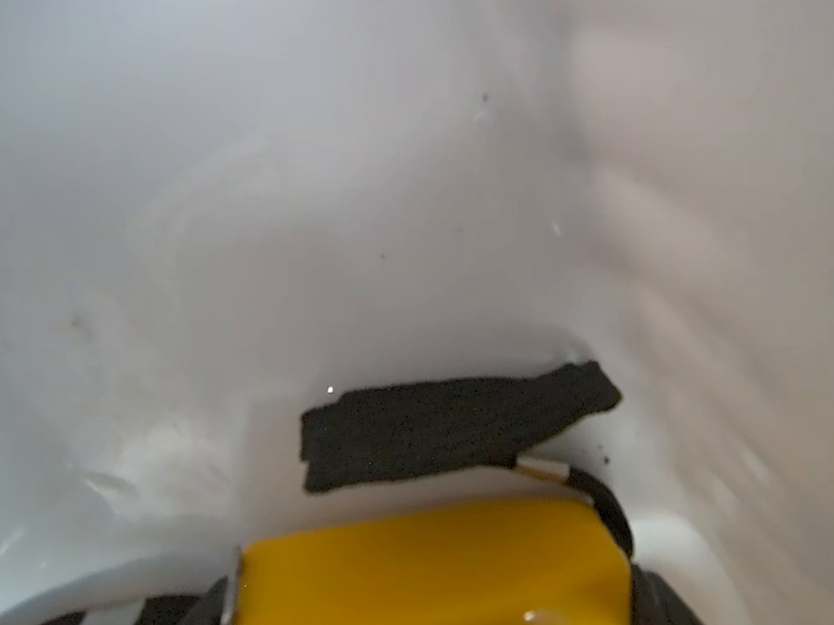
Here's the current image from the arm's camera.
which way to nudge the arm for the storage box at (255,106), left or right That's left.
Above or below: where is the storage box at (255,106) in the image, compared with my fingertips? In the image, the storage box at (255,106) is above the fingertips.
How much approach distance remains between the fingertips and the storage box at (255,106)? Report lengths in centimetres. 0.8 centimetres from the fingertips.
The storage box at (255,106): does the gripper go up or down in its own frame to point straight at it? You'd move up.
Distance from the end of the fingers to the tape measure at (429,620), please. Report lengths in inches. 0.7 inches away.
